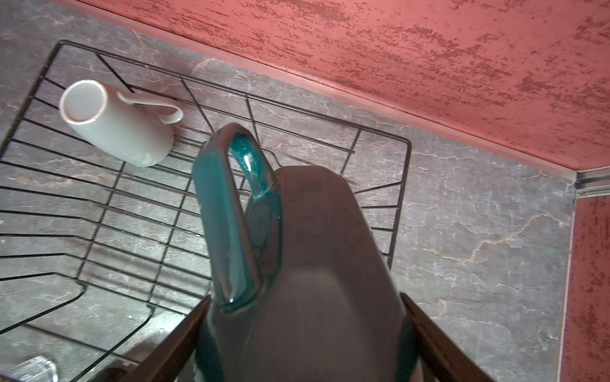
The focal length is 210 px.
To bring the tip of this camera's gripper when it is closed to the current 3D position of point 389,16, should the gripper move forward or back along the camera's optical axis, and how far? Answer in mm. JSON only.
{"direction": "forward", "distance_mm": 155}

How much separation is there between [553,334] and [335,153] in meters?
0.417

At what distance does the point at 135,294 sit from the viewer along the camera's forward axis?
322 mm

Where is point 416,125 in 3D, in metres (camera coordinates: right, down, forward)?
(0.203, -0.099, 0.377)

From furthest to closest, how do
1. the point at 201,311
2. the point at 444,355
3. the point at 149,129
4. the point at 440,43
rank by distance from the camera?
1. the point at 149,129
2. the point at 440,43
3. the point at 201,311
4. the point at 444,355

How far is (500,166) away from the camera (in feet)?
1.202

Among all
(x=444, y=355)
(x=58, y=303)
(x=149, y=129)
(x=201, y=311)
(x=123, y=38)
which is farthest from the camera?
(x=123, y=38)

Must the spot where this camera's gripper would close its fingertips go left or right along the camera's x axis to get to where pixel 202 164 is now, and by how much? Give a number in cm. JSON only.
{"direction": "left", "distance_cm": 3.4}

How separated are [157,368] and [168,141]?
1.076ft

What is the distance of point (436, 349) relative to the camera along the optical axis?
0.205 ft

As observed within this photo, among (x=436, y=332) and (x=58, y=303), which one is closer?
(x=436, y=332)

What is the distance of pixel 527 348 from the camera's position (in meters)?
0.319

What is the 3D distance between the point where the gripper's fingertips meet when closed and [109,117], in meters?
0.288

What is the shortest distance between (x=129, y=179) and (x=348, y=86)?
0.402 m

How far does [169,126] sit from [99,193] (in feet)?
0.523

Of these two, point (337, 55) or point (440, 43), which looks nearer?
point (440, 43)

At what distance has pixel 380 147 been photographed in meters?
0.369

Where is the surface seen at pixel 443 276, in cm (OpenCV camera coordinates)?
(22.2, 13.3, 33.5)

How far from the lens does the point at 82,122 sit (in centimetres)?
23.2

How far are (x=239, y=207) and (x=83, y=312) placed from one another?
426 millimetres

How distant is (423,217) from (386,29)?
10.33 inches

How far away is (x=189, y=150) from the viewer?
362 mm

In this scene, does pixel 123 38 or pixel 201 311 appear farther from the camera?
pixel 123 38

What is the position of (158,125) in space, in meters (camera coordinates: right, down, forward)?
(-0.201, -0.080, 0.303)

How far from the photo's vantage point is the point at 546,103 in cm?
28.4

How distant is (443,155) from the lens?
1.208 ft

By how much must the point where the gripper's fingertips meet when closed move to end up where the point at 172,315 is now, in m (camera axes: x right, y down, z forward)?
(-0.191, 0.130, 0.224)
